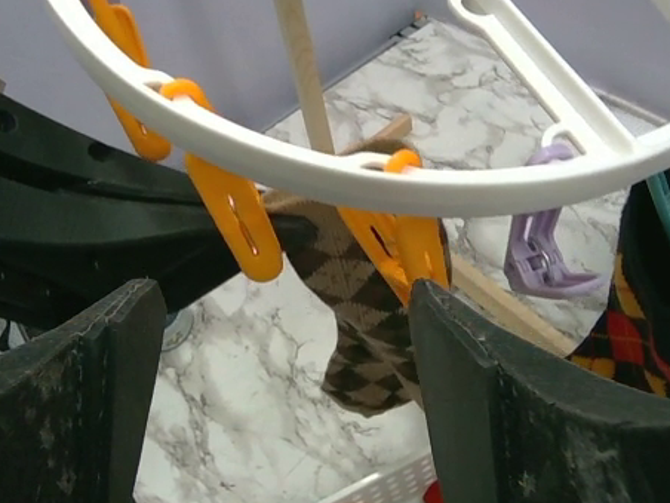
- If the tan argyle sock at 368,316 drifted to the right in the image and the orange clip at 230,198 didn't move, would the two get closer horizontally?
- No.
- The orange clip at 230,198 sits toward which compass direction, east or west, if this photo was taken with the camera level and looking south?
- East.
